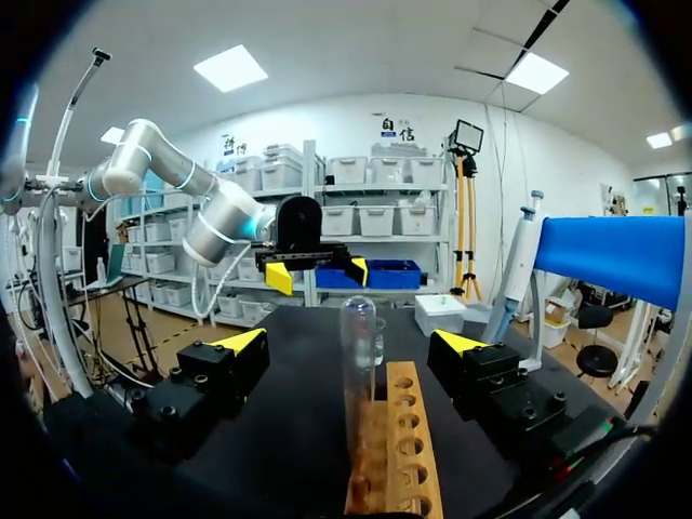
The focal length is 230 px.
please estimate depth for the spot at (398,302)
about 218.9 cm

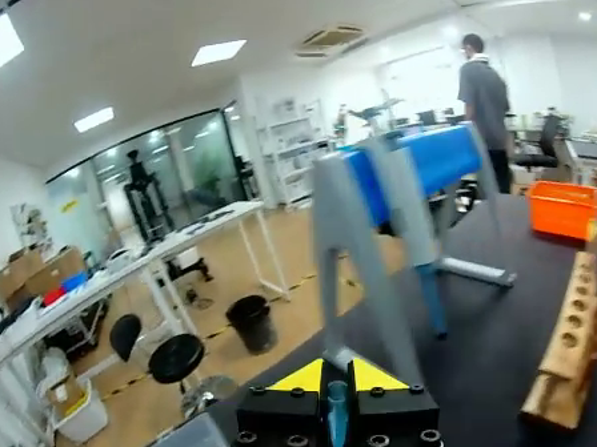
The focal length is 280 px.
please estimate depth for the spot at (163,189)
about 519.4 cm

